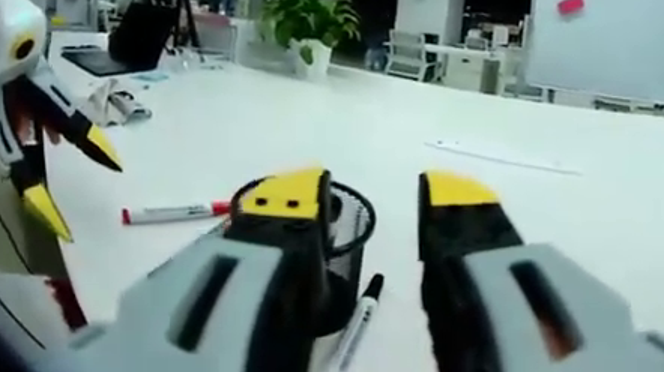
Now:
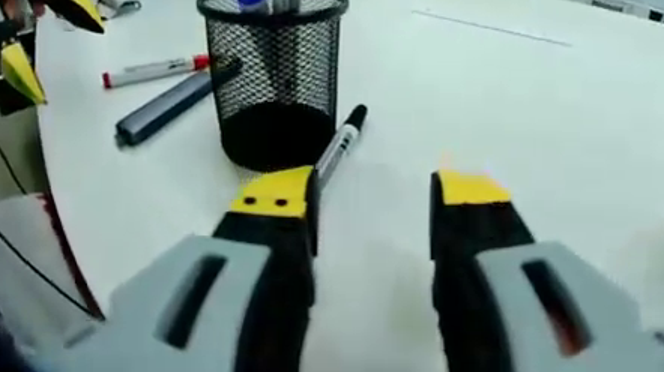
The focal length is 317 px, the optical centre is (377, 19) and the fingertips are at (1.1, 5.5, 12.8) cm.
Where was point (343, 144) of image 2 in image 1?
[365, 318]
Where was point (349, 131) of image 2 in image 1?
[369, 303]
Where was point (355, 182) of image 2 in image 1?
[377, 346]
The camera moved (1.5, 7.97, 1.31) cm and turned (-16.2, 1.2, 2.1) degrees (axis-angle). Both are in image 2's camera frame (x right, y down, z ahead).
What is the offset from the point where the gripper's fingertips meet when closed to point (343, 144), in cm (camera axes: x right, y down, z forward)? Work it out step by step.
Same point in image 1: (365, 318)
Lens distortion: too large to triangulate
Estimated depth ≈ 18.1 cm
Right of the camera ≈ -2.1 cm
Down from the camera ≈ 7.6 cm
From the fingertips = (right, down, depth) − fingertips = (-2.1, 7.6, 18.1) − (1.1, 5.5, 12.8) = (-3.2, 2.1, 5.3) cm
Would the fingertips close on that exact spot? no
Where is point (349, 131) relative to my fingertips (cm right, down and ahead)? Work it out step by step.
Same point in image 1: (369, 303)
Lens distortion: too large to triangulate
Estimated depth ≈ 19.2 cm
Right of the camera ≈ -1.8 cm
Down from the camera ≈ 7.1 cm
From the fingertips = (right, down, depth) − fingertips = (-1.8, 7.1, 19.2) − (1.1, 5.5, 12.8) = (-2.9, 1.6, 6.4) cm
Would the fingertips close on that exact spot? no
